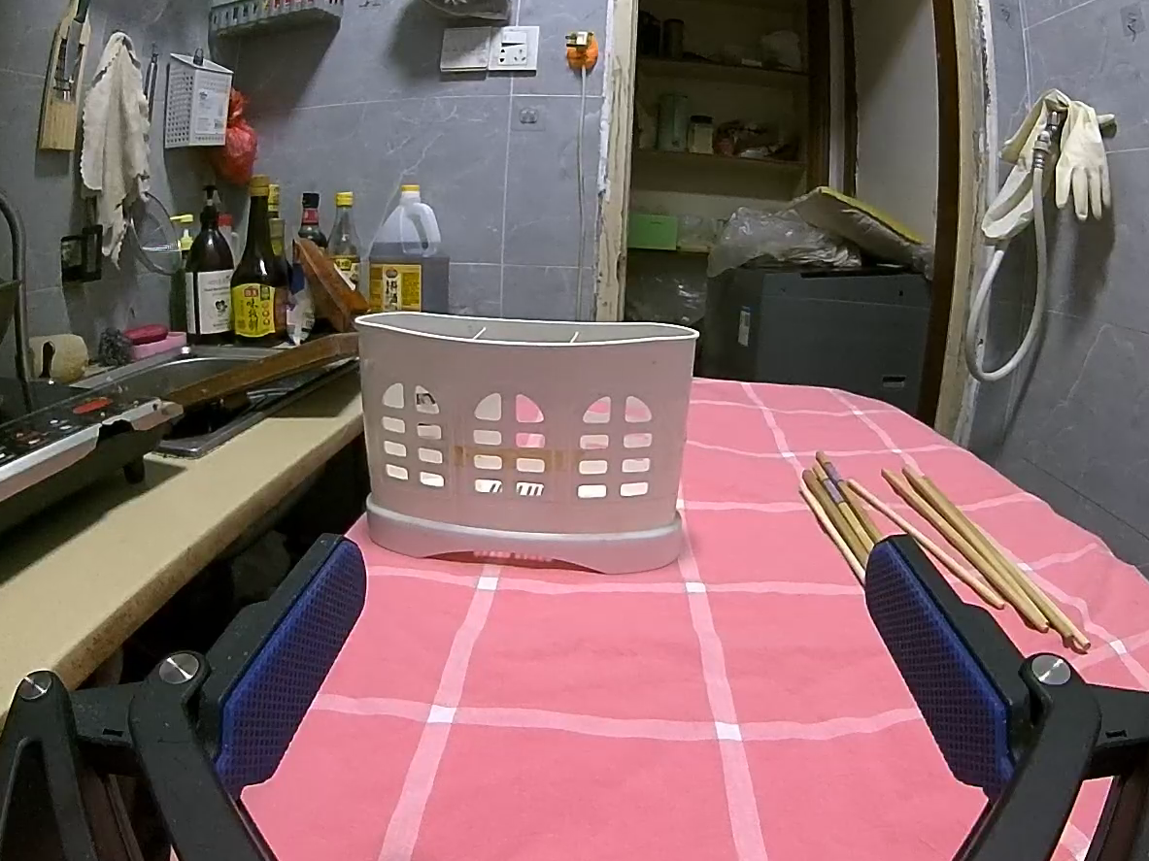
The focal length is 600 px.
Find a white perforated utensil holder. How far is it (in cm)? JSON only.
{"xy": [533, 441], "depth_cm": 30.0}
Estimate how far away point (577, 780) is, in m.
0.166
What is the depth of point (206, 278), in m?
0.784
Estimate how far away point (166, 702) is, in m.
0.054
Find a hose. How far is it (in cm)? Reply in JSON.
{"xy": [1040, 151], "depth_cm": 79.0}
